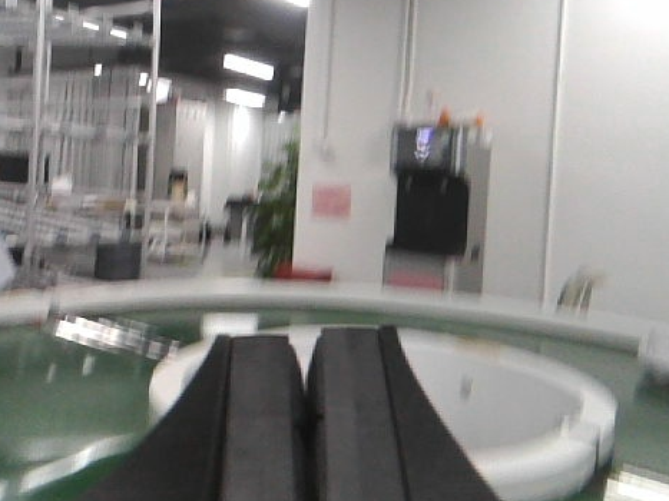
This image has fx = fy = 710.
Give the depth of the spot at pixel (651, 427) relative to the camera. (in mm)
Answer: Approximately 980 millimetres.
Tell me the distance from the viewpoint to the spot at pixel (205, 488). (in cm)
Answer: Approximately 8.5 centimetres.
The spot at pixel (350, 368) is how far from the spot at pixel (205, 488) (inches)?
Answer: Approximately 1.2 inches.
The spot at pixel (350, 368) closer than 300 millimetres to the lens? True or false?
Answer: True.
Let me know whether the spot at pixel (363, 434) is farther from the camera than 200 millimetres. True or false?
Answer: False.
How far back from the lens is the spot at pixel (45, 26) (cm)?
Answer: Approximately 213.6 centimetres.
